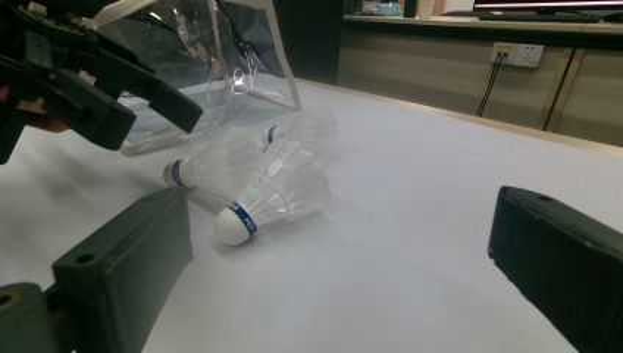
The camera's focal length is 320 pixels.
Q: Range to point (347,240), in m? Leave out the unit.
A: 0.222
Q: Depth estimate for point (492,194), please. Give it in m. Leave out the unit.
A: 0.273
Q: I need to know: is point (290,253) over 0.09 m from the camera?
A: yep
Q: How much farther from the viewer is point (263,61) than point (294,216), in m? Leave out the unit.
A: 0.204
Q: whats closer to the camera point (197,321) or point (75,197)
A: point (197,321)
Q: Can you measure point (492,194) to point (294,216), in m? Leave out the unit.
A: 0.173
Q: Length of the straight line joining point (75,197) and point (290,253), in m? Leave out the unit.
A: 0.199
